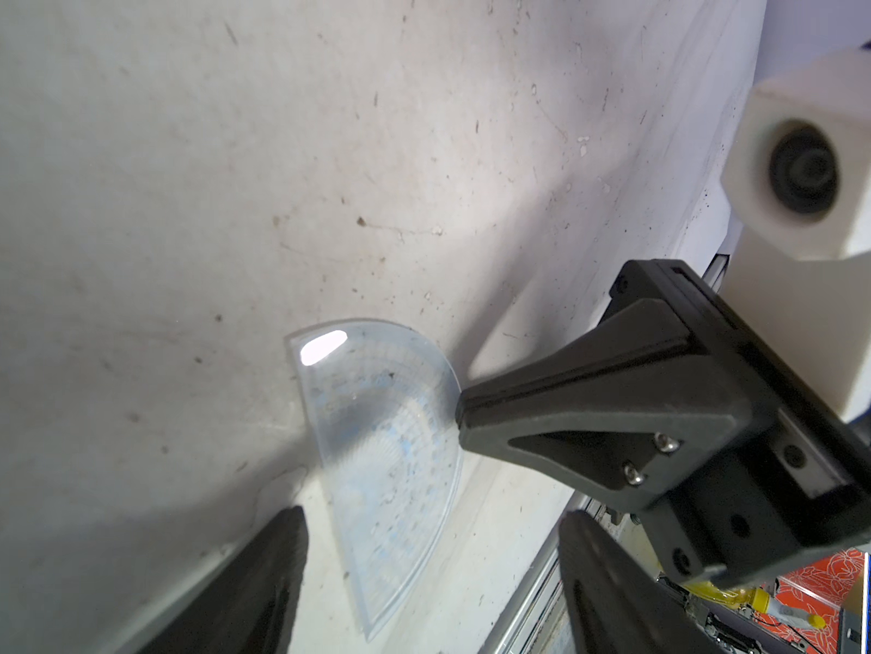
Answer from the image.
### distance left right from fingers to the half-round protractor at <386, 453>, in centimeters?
Left: 1.6 centimeters

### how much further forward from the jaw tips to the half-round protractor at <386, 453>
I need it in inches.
1.0 inches

